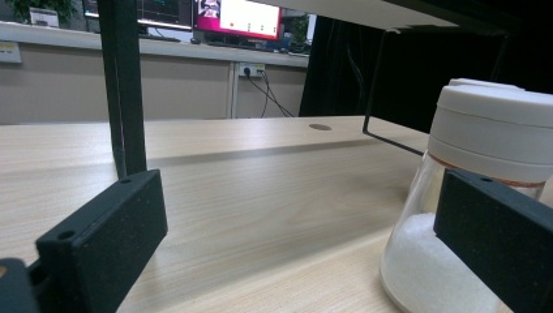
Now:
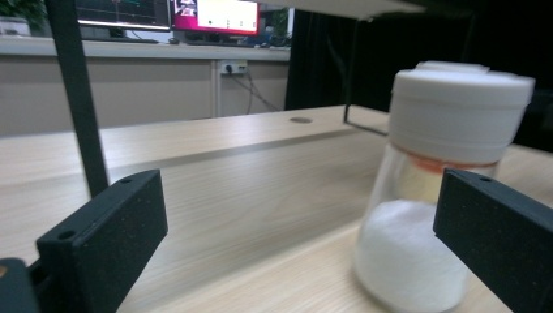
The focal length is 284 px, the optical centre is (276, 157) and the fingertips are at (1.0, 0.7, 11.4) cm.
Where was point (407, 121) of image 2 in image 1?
[447, 133]
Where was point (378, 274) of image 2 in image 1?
[409, 286]
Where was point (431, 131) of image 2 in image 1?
[469, 144]
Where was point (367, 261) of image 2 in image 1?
[396, 271]
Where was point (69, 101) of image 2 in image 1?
[108, 93]
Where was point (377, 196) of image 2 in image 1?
[411, 207]
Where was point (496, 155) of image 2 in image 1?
[541, 176]
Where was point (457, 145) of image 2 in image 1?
[499, 162]
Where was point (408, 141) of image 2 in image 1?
[448, 154]
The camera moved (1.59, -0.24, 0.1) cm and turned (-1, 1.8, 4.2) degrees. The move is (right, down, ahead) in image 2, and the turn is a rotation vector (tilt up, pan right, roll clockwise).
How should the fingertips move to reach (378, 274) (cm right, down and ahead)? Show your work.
Match in image 1: (409, 286)
Lens distortion: small
With the camera's turn undone = (409, 286) rotated by (1, -1.8, -4.2) degrees = (406, 269)
Shift in x = 406 - 378 = 28 px
Pixels from centre = 406 - 276 = 130 px
Depth = (focal length * move right - pixels from centre * move ahead) / shift = (284 * 1.59 - 130 * 0.1) / 28 = (451.56 - 13) / 28 = 438.56 / 28 = 15.7 cm
Right of the camera = (x - centre x) * depth / focal length = (378 - 276) * 15.7 / 284 = 5.6 cm
Down from the camera = (y - centre y) * depth / focal length = (274 - 157) * 15.7 / 284 = 6.5 cm
Offset = (right, down, depth) - fingertips = (5.6, 6.5, 15.7) - (1.0, 0.7, 11.4) = (4.6, 5.8, 4.3) cm
If I closed now, would that point be between the fingertips? no
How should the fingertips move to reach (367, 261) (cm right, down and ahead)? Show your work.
Match in image 1: (396, 271)
Lens distortion: small
With the camera's turn undone = (396, 271) rotated by (1, -1.8, -4.2) degrees = (393, 255)
Shift in x = 393 - 367 = 26 px
Pixels from centre = 393 - 276 = 117 px
Depth = (focal length * move right - pixels from centre * move ahead) / shift = (284 * 1.59 - 117 * 0.1) / 26 = (451.56 - 11.7) / 26 = 439.86 / 26 = 16.9 cm
Right of the camera = (x - centre x) * depth / focal length = (367 - 276) * 16.9 / 284 = 5.4 cm
Down from the camera = (y - centre y) * depth / focal length = (261 - 157) * 16.9 / 284 = 6.2 cm
Offset = (right, down, depth) - fingertips = (5.4, 6.2, 16.9) - (1.0, 0.7, 11.4) = (4.4, 5.5, 5.5) cm
If I closed now, would that point be between the fingertips? no
